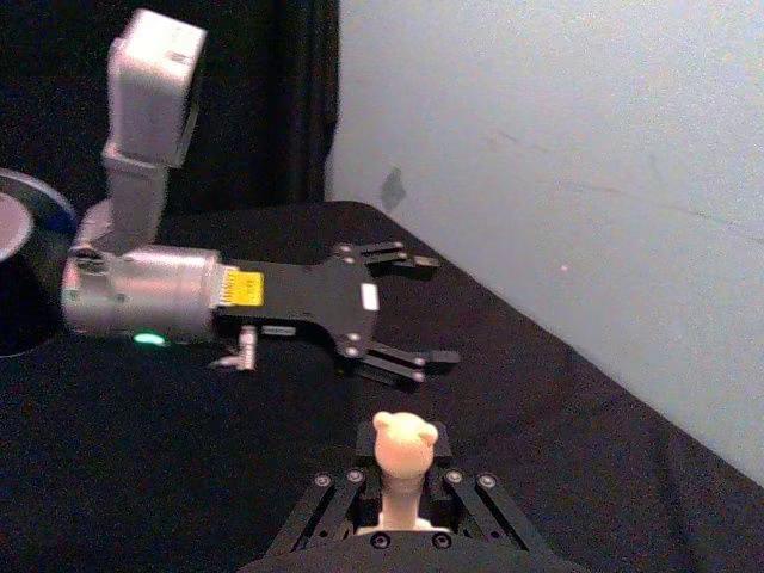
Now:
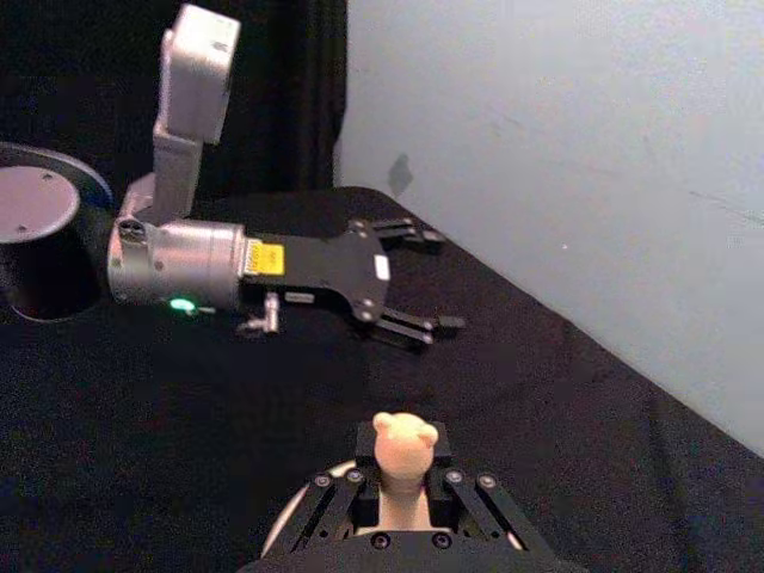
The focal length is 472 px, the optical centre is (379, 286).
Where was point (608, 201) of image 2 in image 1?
[610, 220]
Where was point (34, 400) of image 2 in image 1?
out of view
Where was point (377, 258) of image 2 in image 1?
[365, 286]
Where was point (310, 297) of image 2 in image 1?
[291, 330]
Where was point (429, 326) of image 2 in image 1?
[420, 362]
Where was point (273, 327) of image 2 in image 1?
[249, 364]
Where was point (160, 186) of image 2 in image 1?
[119, 212]
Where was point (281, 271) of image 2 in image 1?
[259, 302]
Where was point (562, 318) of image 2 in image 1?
[563, 343]
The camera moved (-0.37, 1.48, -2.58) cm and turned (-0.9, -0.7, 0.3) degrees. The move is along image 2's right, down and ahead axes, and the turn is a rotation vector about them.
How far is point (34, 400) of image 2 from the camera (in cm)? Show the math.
Same point in image 1: out of view, so can't triangulate
Depth by eye ≈ 34.7 cm
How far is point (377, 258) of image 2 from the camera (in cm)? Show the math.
Same point in image 1: (365, 286)
Lens distortion: small
Without the rotation = (365, 286) rotated by (0.9, 0.7, -0.3) degrees = (371, 279)
Parallax in y = 279 - 258 = 21 px
Pixels from centre = 279 - 286 = -7 px
Depth = (focal length * move down - pixels from centre * move ahead) / parallax = (472 * 1.48 - (-7) * (-2.58)) / 21 = (698.56 - 18.06) / 21 = 680.5 / 21 = 32.4 cm
